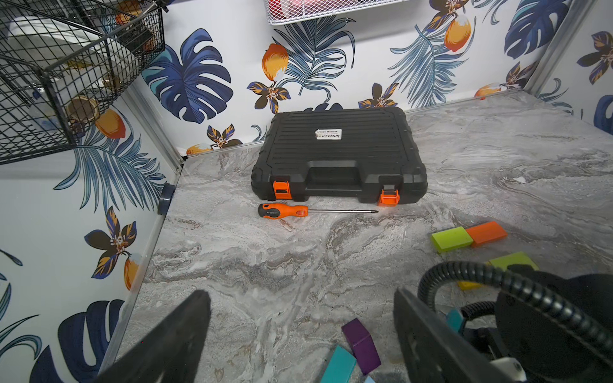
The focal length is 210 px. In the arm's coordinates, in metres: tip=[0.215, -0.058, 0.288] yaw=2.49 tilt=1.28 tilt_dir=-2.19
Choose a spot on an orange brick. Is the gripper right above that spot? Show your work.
Orange brick: pixel (486, 233)
Where the gripper would land: (323, 381)
Gap right in the image ~ 0.305 m
Gap up in the image ~ 0.182 m
Image right, in the arm's axes = (cos(yaw), sin(yaw)) = (cos(2.49), sin(2.49)) = (-0.795, 0.606)
Image up, in the arm's axes = (-sin(yaw), cos(yaw)) = (-0.606, -0.795)
Move = gap right * image right + gap up * image up = 0.305 * (-0.795, 0.606) + 0.182 * (-0.606, -0.795) = (-0.353, 0.040) m
Goal = tip + move = (0.215, -0.058) + (-0.353, 0.040) = (-0.138, -0.018) m
Distance to move = sqrt((-0.353)**2 + 0.040**2) = 0.355 m
Lined up (within 0.02 m)? 0.355 >= 0.02, so no
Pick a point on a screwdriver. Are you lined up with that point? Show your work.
Screwdriver: pixel (269, 210)
Where the gripper would land: (323, 381)
Gap right in the image ~ -0.098 m
Gap up in the image ~ 0.260 m
Image right, in the arm's axes = (cos(yaw), sin(yaw)) = (cos(2.49), sin(2.49)) = (-0.795, 0.606)
Image up, in the arm's axes = (-sin(yaw), cos(yaw)) = (-0.606, -0.795)
Move = gap right * image right + gap up * image up = -0.098 * (-0.795, 0.606) + 0.260 * (-0.606, -0.795) = (-0.080, -0.266) m
Goal = tip + move = (0.215, -0.058) + (-0.080, -0.266) = (0.135, -0.324) m
Distance to move = sqrt((-0.080)**2 + (-0.266)**2) = 0.278 m
Lined up (within 0.02 m)? 0.278 >= 0.02, so no
